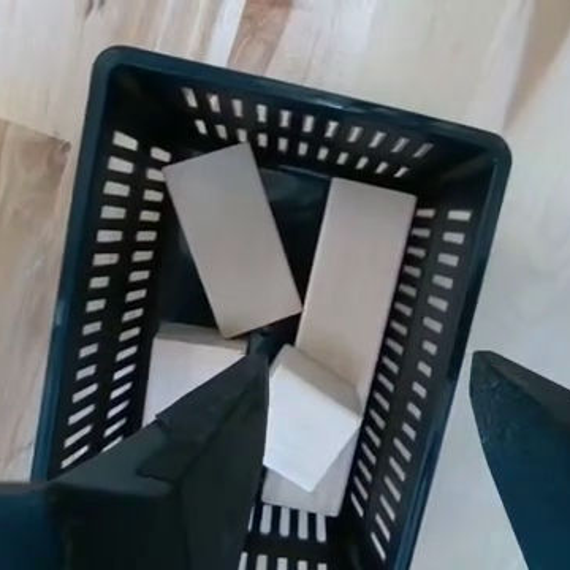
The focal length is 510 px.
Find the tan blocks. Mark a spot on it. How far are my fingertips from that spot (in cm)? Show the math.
Where the fingertips would meet: pixel (377, 379), depth ≈ 11.0 cm
Tan blocks: pixel (293, 301), depth ≈ 17.9 cm
Ahead = object depth - fingertip depth = 17.9 - 11.0 = 6.9 cm
Right of the fingertips ≈ -2.3 cm
Down from the fingertips ≈ -1.5 cm
Straight-line distance = √(ahead² + right² + down²) = √(6.9² + (-2.3)² + (-1.5)²) = 7.4 cm
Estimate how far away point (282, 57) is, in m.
0.18
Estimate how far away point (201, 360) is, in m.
0.16
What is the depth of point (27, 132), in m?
0.18
